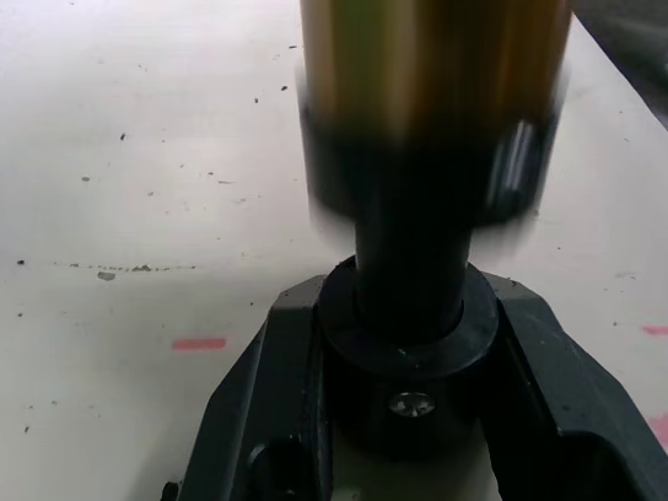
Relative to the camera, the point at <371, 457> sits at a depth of 0.086 m.
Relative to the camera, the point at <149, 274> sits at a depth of 0.117 m.
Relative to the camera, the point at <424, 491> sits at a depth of 0.083 m.
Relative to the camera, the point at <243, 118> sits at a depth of 0.161 m.
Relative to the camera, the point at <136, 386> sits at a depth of 0.098 m.
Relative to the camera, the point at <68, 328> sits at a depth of 0.107 m.
